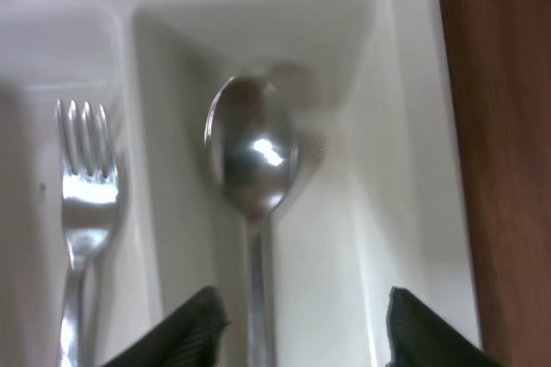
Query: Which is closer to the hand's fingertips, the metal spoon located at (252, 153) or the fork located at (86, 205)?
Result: metal spoon
